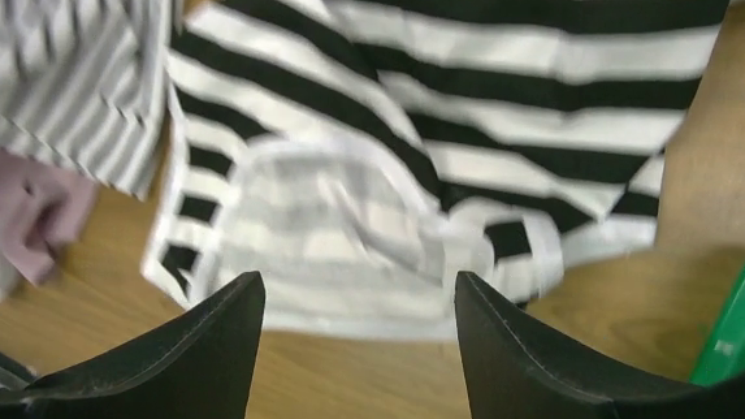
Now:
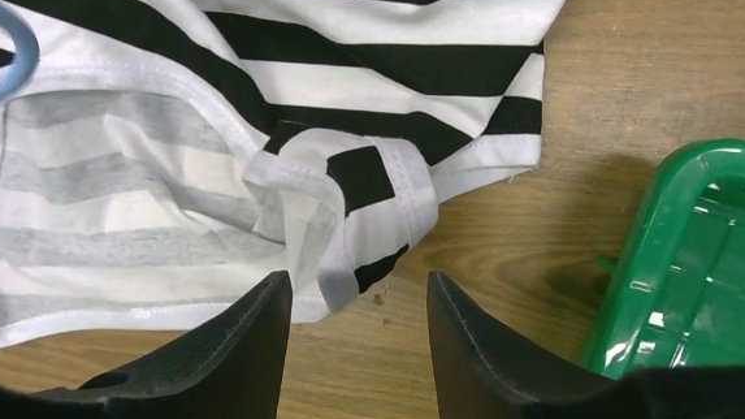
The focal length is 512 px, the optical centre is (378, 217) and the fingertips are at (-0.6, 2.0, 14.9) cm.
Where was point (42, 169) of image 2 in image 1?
[272, 209]
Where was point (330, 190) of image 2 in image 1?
[484, 245]
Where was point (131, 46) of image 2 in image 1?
[348, 129]
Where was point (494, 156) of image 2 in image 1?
[614, 234]
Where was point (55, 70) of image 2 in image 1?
[294, 142]
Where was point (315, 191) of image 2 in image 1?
[472, 244]
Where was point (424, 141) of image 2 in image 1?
[558, 215]
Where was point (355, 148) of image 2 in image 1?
[505, 216]
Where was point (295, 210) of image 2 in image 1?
[454, 257]
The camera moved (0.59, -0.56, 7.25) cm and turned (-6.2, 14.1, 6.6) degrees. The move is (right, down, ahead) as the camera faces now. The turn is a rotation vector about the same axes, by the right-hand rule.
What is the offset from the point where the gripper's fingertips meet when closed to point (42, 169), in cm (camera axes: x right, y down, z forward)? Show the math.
In image 1: (272, 209)
Lens distortion: small
Without the rotation = (272, 209) rotated by (6.2, -14.1, -6.6) degrees = (126, 171)
Parallax in x = 126 - 42 = 84 px
Pixels from centre = 126 - 378 = -252 px
Depth = (focal length * move right - pixels from centre * move ahead) / parallax = (512 * 0.59 - (-252) * 7.25) / 84 = (302.08 - (-1827)) / 84 = 2129.08 / 84 = 25.3 cm
Right of the camera ≈ -16.8 cm
Down from the camera ≈ -2.4 cm
From the fingertips = (right, down, depth) - fingertips = (-16.8, -2.4, 25.3) - (-0.6, 2.0, 14.9) = (-16.2, -4.4, 10.4) cm
Between the fingers? no
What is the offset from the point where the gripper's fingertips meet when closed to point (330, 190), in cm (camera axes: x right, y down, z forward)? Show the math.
In image 1: (484, 245)
Lens distortion: small
Without the rotation = (484, 245) rotated by (6.2, -14.1, -6.6) degrees = (356, 184)
Parallax in x = 356 - 330 = 26 px
Pixels from centre = 356 - 378 = -22 px
Depth = (focal length * move right - pixels from centre * move ahead) / parallax = (512 * 0.59 - (-22) * 7.25) / 26 = (302.08 - (-159.5)) / 26 = 461.58 / 26 = 17.8 cm
Right of the camera = (x - centre x) * depth / focal length = (330 - 378) * 17.8 / 512 = -1.7 cm
Down from the camera = (y - centre y) * depth / focal length = (190 - 217) * 17.8 / 512 = -0.9 cm
From the fingertips = (right, down, depth) - fingertips = (-1.7, -0.9, 17.8) - (-0.6, 2.0, 14.9) = (-1.1, -2.9, 2.9) cm
Between the fingers? no
